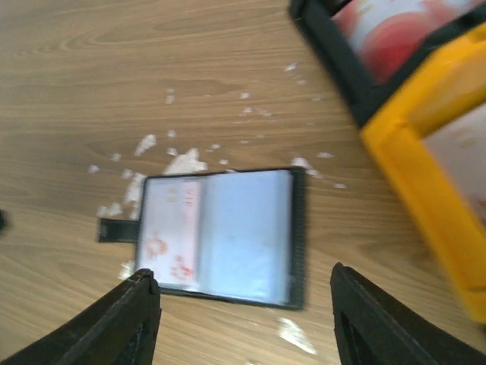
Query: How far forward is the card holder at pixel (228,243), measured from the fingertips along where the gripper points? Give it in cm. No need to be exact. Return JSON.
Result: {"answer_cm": 11}
